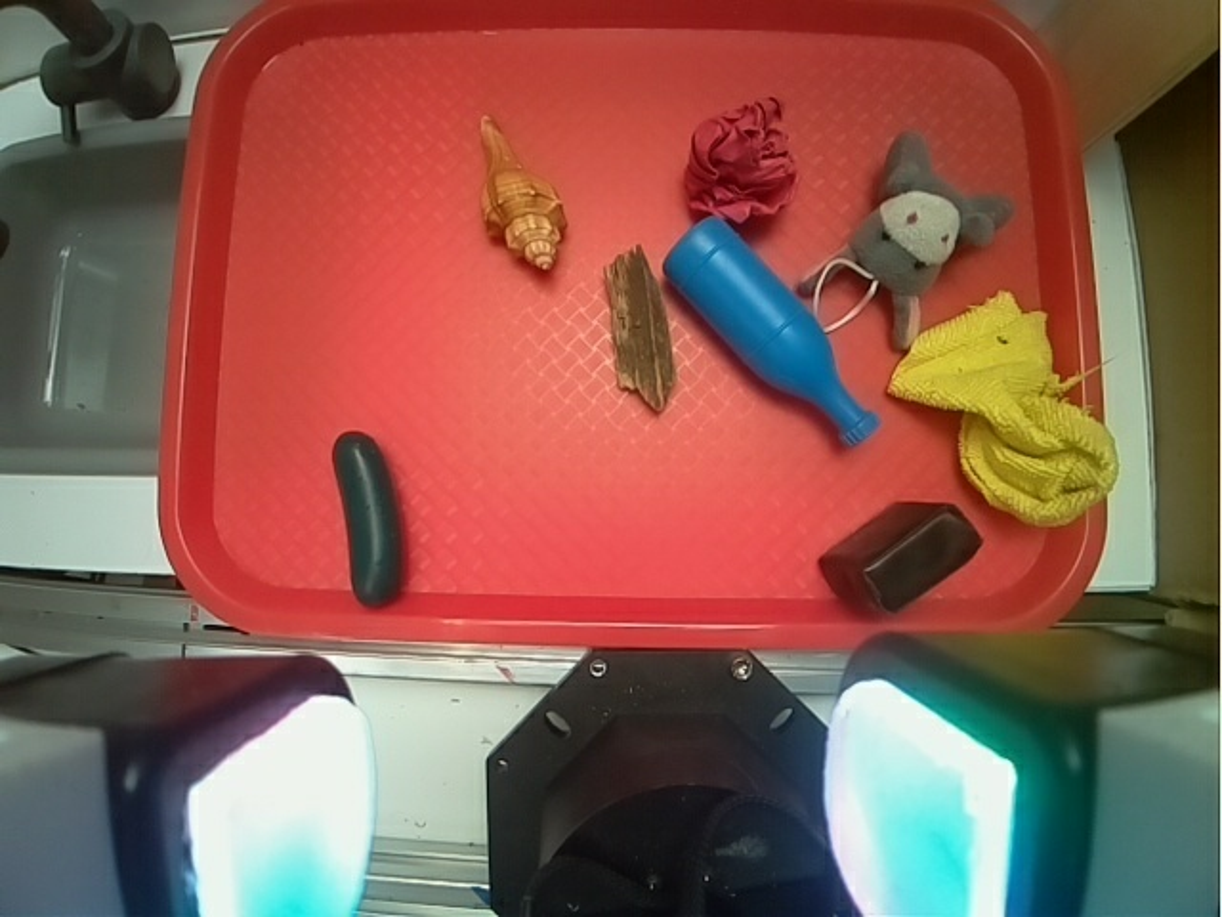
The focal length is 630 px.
From the lens, the black box is about 23.2cm away.
From the lens, the dark red crumpled ball is about 25.0cm away.
From the lens, the grey plush toy is about 24.7cm away.
From the lens, the blue bottle is about 25.7cm away.
From the lens, the dark blue-grey capsule is about 26.1cm away.
